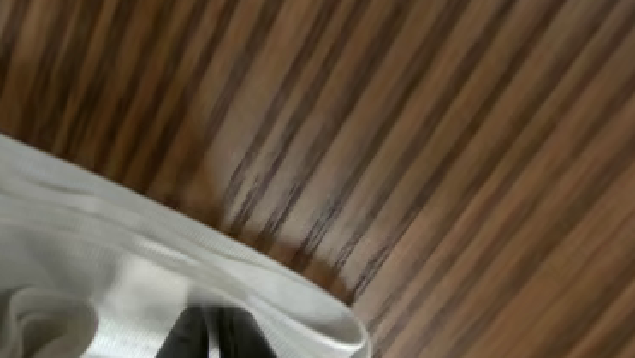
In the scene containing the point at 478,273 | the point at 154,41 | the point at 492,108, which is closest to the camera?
the point at 154,41

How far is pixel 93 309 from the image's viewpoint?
95 millimetres

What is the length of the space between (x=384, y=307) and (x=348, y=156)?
0.123ft

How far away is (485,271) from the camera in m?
0.119

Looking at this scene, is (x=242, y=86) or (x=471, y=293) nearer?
(x=242, y=86)

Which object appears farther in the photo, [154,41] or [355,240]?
[355,240]

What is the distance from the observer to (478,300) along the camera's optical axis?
12.4 centimetres

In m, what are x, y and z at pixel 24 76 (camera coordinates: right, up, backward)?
(-0.043, 0.015, -0.075)

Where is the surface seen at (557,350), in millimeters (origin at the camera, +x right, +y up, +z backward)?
(53, -38, -138)

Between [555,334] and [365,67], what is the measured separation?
0.082 m

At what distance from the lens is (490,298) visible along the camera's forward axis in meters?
0.124

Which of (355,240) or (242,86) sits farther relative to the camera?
(355,240)

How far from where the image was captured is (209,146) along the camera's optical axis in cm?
8.9

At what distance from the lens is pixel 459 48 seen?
91 mm

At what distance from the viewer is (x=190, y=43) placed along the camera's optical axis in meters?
0.079

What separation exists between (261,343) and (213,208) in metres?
0.026

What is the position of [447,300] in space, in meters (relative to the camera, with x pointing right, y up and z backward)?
(0.026, -0.024, -0.122)

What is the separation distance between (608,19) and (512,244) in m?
0.045

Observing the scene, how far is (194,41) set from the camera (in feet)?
0.259

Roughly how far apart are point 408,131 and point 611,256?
0.189 ft

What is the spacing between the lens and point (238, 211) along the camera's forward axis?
97 mm

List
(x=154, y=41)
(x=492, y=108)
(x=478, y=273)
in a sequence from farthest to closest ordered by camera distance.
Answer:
1. (x=478, y=273)
2. (x=492, y=108)
3. (x=154, y=41)

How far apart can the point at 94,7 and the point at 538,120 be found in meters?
0.076
